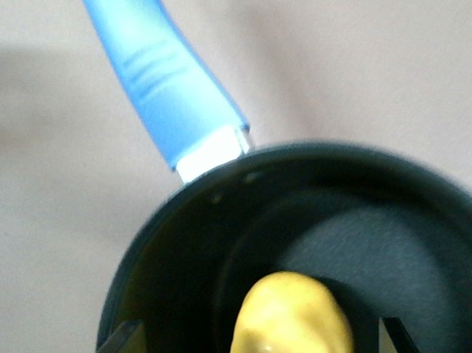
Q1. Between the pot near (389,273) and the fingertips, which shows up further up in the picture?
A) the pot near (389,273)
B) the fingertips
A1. A

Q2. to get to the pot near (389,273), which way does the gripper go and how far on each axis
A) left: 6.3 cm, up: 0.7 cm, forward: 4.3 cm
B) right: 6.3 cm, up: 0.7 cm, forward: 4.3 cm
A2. B

